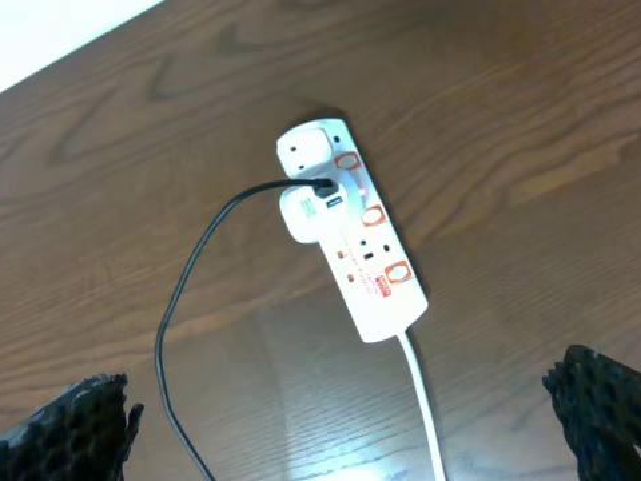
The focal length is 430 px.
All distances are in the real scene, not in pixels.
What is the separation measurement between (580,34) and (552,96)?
6.3 centimetres

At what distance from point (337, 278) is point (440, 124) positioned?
17.4cm

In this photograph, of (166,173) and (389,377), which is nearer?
(389,377)

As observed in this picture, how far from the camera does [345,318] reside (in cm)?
40.9

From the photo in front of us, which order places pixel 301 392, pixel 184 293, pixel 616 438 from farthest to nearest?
pixel 184 293, pixel 301 392, pixel 616 438

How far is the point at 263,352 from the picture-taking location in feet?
1.387

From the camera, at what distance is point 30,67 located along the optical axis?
19.47 inches

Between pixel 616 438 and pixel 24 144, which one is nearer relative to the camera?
pixel 616 438

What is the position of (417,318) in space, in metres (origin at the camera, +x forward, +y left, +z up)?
(0.377, -0.084, -0.068)

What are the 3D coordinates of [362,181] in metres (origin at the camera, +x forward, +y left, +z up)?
(0.395, -0.038, 0.054)

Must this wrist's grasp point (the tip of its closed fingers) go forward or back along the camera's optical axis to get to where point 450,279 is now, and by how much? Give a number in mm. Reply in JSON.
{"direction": "forward", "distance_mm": 301}

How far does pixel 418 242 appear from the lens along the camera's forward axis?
40.3 cm

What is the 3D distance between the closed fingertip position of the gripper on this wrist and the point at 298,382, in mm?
335

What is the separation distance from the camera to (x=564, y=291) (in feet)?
1.236

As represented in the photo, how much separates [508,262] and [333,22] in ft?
0.949

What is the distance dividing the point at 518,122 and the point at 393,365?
0.251 metres

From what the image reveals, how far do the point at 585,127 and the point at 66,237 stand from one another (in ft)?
1.753

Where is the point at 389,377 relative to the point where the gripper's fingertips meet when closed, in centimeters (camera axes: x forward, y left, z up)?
(30.3, -6.3, -9.2)

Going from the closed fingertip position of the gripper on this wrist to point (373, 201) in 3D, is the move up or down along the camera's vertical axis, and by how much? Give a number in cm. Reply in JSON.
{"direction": "up", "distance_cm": 7.0}

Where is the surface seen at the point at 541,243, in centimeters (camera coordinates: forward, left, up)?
(38.3, -19.7, -0.3)

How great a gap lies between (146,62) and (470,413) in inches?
19.08

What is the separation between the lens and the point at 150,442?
440mm

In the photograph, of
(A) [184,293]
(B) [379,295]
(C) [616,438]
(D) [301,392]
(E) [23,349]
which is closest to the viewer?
(C) [616,438]

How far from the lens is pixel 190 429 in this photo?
1.418 feet

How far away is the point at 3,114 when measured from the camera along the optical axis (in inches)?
19.85

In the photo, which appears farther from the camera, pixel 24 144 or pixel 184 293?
pixel 24 144

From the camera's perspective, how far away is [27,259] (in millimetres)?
483
